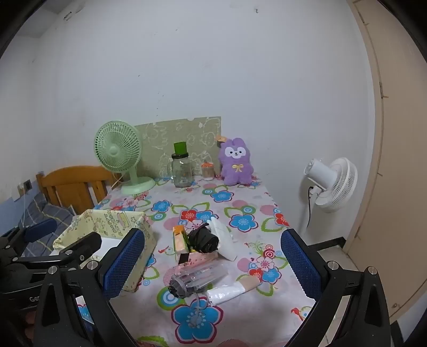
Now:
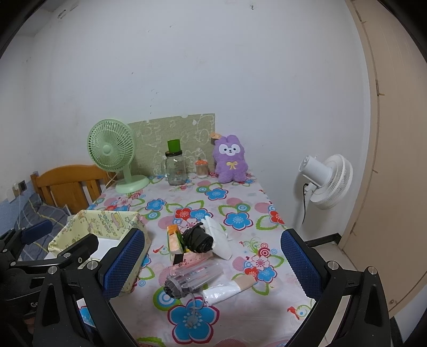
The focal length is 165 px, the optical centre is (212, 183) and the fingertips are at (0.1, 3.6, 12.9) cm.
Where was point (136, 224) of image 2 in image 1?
[142, 224]
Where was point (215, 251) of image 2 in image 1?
[220, 251]
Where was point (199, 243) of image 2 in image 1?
[205, 243]
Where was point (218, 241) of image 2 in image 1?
[223, 242]
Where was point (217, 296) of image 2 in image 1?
[221, 296]
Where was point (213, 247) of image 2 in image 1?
[218, 247]
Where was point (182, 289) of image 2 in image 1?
[187, 288]
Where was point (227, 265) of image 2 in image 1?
[232, 266]
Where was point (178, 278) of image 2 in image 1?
[183, 277]
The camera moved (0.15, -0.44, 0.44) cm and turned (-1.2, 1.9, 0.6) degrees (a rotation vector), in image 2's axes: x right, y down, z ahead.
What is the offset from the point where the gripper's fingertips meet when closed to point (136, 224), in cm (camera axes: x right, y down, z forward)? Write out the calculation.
Match in image 1: (142, 224)
Lens distortion: too large to triangulate
Depth by eye ≈ 31.4 cm
Right of the camera ≈ -16.0 cm
Down from the camera ≈ 8.8 cm
Offset = (right, down, depth) − fingertips = (-16.0, 8.8, 31.4) − (0.1, 3.6, 12.9) = (-16.1, 5.2, 18.5) cm
Between the fingers? no
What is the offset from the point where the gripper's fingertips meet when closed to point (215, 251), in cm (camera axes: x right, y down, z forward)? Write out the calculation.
Match in image 1: (220, 251)
Lens distortion: small
With the camera's turn undone = (220, 251) rotated by (1.2, -1.9, -0.6) degrees = (215, 247)
Disparity in y = 247 − 251 = -4 px, too small to triangulate
Depth by eye ≈ 31.2 cm
Right of the camera ≈ 0.7 cm
Down from the camera ≈ 13.7 cm
Offset = (right, down, depth) − fingertips = (0.7, 13.7, 31.2) − (0.1, 3.6, 12.9) = (0.6, 10.1, 18.3) cm
Between the fingers? no
